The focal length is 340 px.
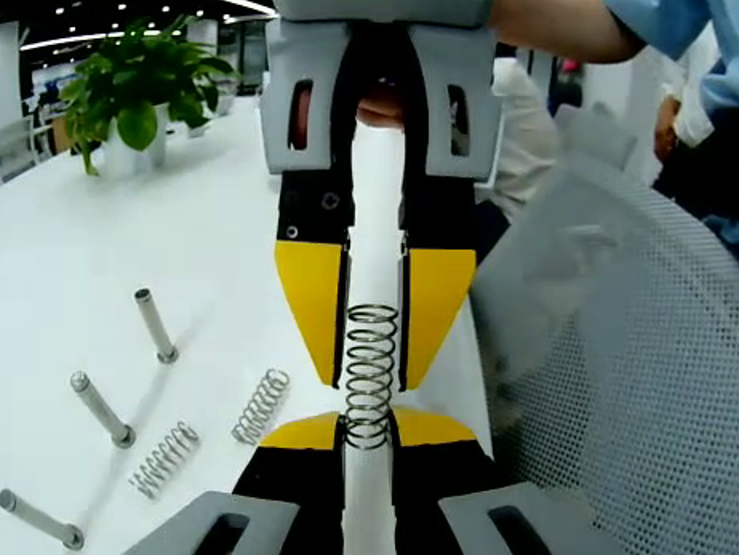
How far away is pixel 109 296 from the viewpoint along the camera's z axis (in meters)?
0.252

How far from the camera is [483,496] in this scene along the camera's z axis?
2.24 inches

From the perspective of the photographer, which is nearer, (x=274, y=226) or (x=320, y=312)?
(x=320, y=312)

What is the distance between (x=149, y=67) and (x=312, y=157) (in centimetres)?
52.7

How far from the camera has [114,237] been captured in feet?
1.100

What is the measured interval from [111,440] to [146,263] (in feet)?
0.676

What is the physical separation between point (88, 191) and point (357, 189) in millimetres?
502

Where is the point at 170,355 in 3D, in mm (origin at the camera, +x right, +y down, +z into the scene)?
(-142, 59, 210)

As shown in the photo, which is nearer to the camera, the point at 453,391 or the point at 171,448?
the point at 171,448

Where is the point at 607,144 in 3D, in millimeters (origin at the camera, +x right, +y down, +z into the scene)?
(950, -503, 1029)

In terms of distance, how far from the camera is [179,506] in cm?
13.0

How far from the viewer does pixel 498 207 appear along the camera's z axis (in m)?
0.920

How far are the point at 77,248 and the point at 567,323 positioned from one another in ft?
1.705

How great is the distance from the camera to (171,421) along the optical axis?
0.172 meters

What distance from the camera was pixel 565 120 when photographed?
114.3 centimetres

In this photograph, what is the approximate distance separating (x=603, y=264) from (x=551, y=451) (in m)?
0.133

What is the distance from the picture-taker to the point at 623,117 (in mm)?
1428

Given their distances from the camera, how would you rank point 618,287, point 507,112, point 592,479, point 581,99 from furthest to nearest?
1. point 581,99
2. point 507,112
3. point 618,287
4. point 592,479

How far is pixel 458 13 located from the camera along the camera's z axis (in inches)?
3.41

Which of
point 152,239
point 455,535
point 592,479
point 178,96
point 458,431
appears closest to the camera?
point 455,535

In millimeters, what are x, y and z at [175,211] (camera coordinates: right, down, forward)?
(-261, -85, 398)

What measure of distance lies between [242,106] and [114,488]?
57.65 inches

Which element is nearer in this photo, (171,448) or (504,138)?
(171,448)
